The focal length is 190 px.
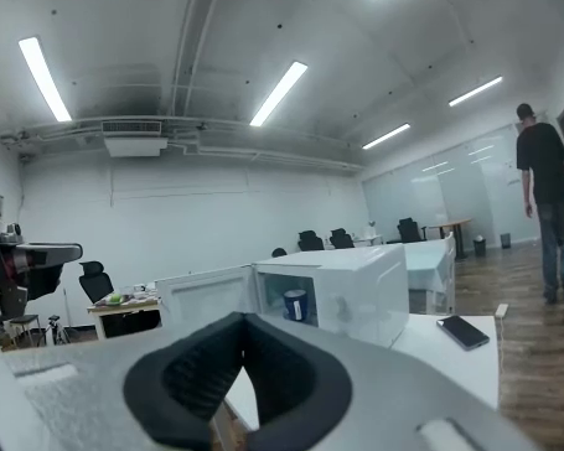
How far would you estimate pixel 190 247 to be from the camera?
315.6cm

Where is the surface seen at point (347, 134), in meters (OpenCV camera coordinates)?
(2.065, -2.718, 5.375)

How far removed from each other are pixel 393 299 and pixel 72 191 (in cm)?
433.6

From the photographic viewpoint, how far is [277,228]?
422.5cm

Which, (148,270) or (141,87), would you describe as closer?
(141,87)

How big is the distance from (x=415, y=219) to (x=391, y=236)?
89.1cm

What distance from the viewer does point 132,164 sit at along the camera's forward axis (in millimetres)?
2693

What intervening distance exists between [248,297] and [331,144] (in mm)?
5915

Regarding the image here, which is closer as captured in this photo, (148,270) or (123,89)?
(123,89)

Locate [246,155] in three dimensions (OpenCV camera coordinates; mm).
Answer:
(-685, -1405, 3550)

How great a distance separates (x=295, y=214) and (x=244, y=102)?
9.002 feet

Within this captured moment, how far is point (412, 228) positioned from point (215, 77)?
564.2cm

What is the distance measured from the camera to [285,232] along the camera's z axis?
14.225 ft

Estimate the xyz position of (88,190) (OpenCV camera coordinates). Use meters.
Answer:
(-3.378, -0.633, 2.209)

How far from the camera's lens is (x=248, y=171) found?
13.262 feet

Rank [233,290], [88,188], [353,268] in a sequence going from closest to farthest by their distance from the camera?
1. [353,268]
2. [233,290]
3. [88,188]

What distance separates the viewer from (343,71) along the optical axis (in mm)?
2920

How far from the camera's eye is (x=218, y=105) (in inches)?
122.14

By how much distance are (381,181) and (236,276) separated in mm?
6076

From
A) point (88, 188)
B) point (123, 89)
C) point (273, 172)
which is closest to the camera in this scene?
point (123, 89)

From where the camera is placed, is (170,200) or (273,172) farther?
(273,172)

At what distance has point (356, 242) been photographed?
13.665ft

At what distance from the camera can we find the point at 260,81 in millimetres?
2793
